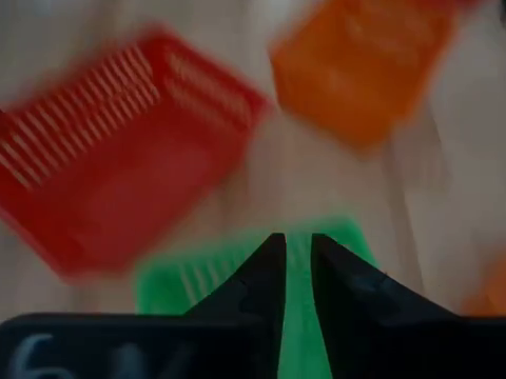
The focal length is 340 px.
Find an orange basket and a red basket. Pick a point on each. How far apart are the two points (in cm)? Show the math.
Orange basket: pixel (355, 62), depth ≈ 32.9 cm
Red basket: pixel (91, 164), depth ≈ 24.0 cm
Gap in the image plane ≈ 23.4 cm
Depth gap = 32.9 - 24.0 = 8.9 cm
Distance = √(gap in the image plane² + depth gap²) = √(23.4² + 8.9²) = 25.0 cm
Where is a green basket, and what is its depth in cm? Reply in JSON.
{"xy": [181, 275], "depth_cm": 21.3}
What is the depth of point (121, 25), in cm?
31.7
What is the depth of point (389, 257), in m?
0.236
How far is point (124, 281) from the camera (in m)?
0.206
